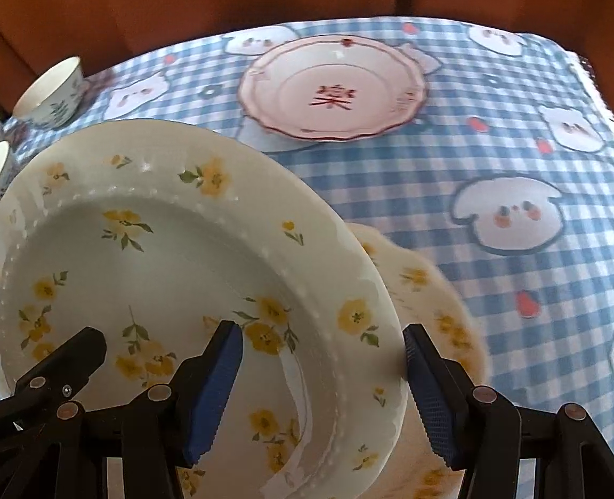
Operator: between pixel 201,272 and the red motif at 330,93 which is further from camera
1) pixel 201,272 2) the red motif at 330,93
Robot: 2) the red motif at 330,93
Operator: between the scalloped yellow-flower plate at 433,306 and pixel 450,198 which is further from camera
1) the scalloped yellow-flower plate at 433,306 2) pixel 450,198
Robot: 2) pixel 450,198
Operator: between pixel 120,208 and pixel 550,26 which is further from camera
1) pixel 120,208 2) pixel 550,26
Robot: 2) pixel 550,26
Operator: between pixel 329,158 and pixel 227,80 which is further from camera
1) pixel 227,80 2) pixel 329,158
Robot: 1) pixel 227,80
